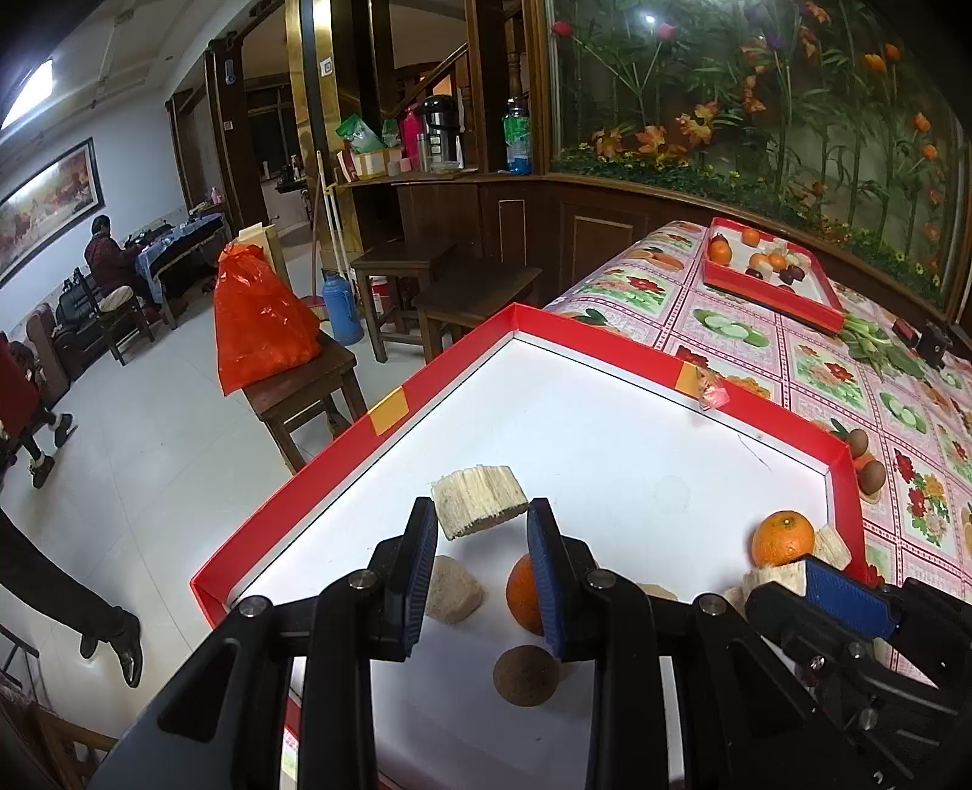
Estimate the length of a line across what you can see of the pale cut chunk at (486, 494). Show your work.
Real size ~ 2.7 cm
Opposite edges: (436, 512), (518, 483)
Size in pixels = sqrt((518 - 436)**2 + (512 - 483)**2) = 87 px
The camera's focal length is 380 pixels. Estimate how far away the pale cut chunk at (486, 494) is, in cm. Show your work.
Distance = focal length * real size / size in pixels = 380 * 2.7 / 87 = 11.8 cm
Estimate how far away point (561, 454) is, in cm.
19.5
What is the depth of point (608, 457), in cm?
19.1
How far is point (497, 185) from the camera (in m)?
1.225
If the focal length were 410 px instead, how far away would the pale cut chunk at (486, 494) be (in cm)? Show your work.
Distance = focal length * real size / size in pixels = 410 * 2.7 / 87 = 12.7 cm
